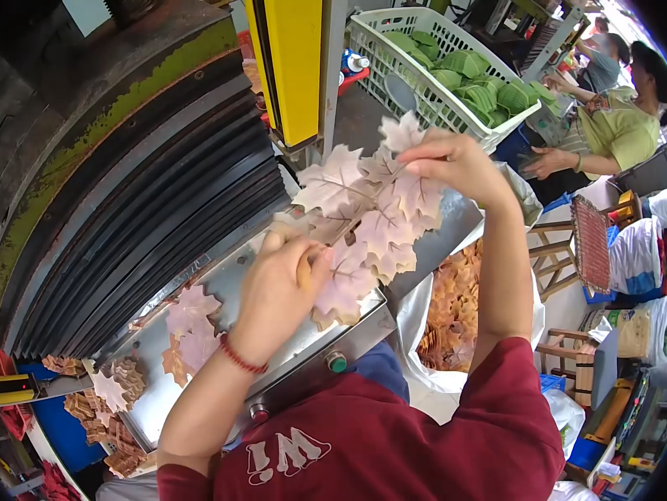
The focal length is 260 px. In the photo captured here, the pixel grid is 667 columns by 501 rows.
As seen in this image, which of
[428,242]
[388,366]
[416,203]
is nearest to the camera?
[416,203]

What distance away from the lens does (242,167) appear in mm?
258

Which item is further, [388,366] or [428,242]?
[388,366]

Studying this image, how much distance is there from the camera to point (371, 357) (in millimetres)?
457

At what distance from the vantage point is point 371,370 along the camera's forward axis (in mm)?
428

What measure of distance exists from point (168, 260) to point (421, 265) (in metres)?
0.363

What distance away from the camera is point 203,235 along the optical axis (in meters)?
0.304

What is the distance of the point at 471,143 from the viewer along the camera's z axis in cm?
22.7

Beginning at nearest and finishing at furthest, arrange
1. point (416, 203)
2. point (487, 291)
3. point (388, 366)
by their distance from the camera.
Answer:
1. point (487, 291)
2. point (416, 203)
3. point (388, 366)

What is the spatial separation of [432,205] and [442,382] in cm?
44.1

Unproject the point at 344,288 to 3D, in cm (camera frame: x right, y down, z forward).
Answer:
(1.3, 4.5, 30.7)

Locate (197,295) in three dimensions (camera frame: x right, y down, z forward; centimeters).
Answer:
(-20.2, 6.7, 34.1)

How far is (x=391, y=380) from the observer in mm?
422

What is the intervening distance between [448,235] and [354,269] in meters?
0.188

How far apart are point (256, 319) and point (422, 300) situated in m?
0.426

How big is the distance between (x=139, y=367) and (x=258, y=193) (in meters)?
0.358

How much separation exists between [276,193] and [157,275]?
0.672 ft

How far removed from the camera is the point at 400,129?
30.2 centimetres

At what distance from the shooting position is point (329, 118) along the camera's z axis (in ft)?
0.600

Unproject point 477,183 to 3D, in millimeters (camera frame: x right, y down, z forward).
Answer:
(151, -70, 233)

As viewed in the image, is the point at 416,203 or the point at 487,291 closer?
the point at 487,291

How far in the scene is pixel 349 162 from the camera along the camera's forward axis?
0.854 ft
